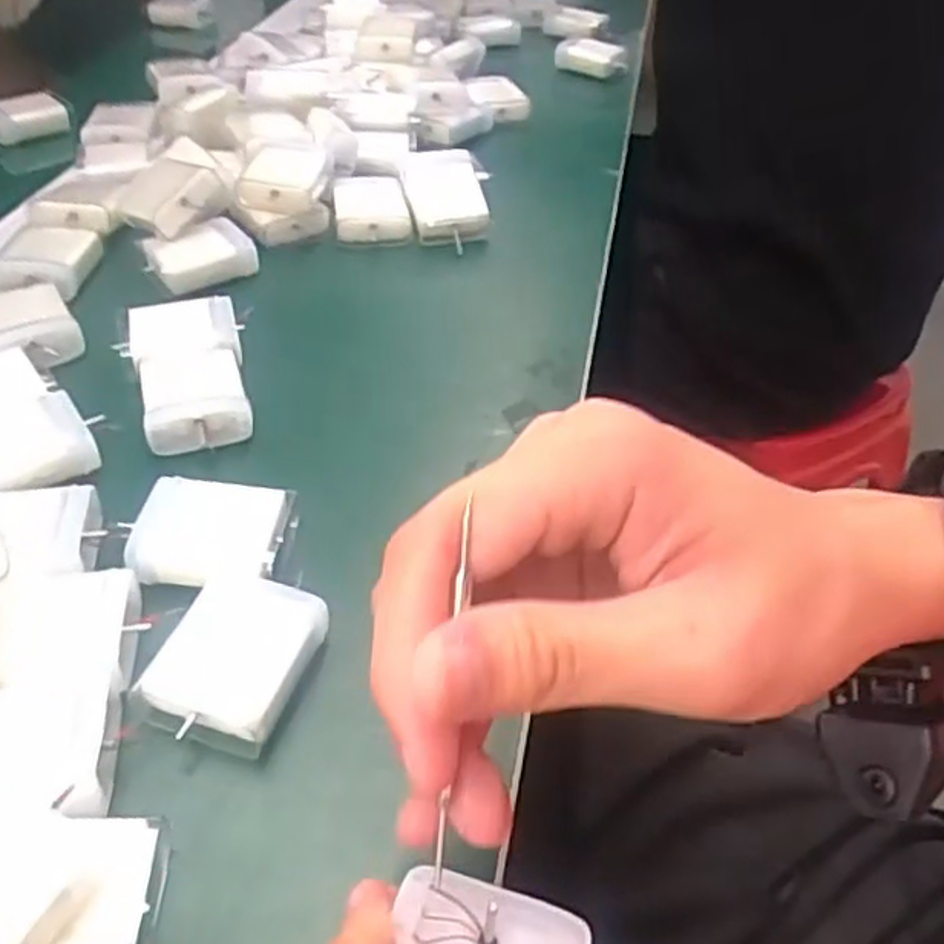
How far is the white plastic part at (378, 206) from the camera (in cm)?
52.6
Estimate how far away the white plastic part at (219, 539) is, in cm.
32.7
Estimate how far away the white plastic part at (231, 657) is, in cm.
28.8
